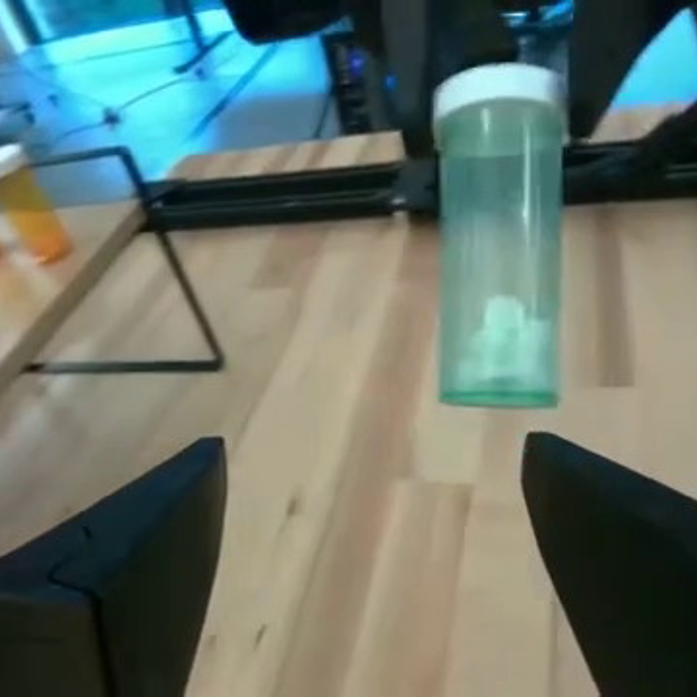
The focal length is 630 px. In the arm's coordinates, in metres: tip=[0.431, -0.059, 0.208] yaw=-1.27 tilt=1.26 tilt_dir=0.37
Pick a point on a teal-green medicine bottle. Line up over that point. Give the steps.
Teal-green medicine bottle: pixel (500, 252)
Going straight down, the gripper lands: below the picture
Gap right in the picture ≈ 0.028 m
Gap up in the picture ≈ 0.027 m
Picture right, in the arm's axes = (cos(yaw), sin(yaw)) = (cos(-1.27), sin(-1.27)) = (0.296, -0.955)
Picture up, in the arm's axes = (-sin(yaw), cos(yaw)) = (0.955, 0.296)
Move = gap right × picture right + gap up × picture up = 0.028 × (0.296, -0.955) + 0.027 × (0.955, 0.296) = (0.034, -0.019) m
Goal = tip + move = (0.431, -0.059) + (0.034, -0.019) = (0.465, -0.078) m
Distance to move = √(0.034² + (-0.019)²) = 0.039 m
Lined up before the move (within 0.02 m)? 0.039 ≥ 0.02, so no
